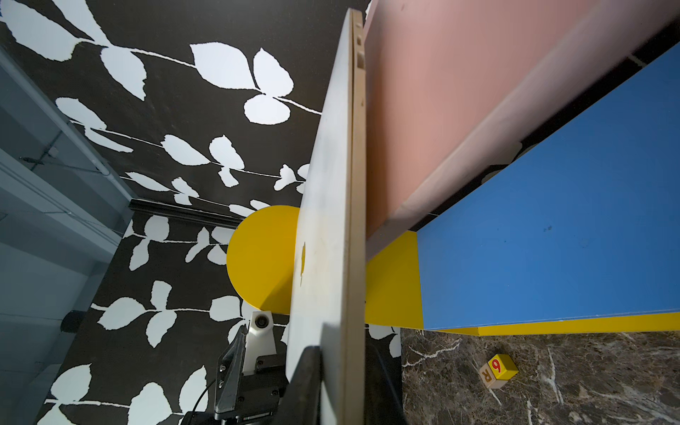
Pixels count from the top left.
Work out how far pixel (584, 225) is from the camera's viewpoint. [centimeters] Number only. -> 25.5
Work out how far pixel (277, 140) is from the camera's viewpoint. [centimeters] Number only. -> 49.0
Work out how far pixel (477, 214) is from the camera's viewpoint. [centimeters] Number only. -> 40.0
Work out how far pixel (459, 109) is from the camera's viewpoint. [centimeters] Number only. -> 6.3
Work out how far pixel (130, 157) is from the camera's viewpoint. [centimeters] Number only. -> 59.1
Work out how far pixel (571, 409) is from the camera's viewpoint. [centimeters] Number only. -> 34.6
